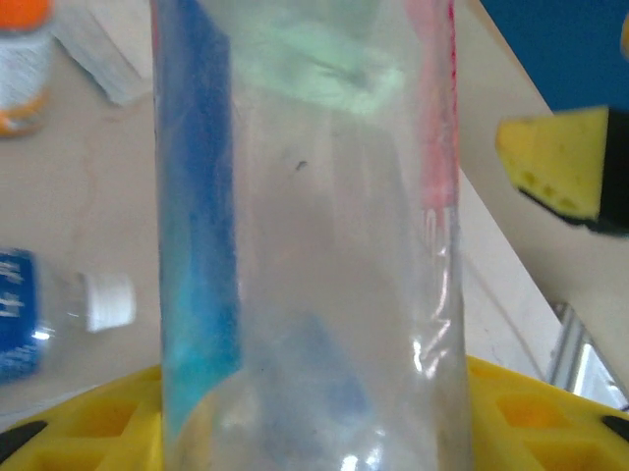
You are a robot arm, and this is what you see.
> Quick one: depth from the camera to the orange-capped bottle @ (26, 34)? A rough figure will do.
18 cm.
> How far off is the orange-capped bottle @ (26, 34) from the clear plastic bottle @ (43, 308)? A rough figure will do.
13 cm.
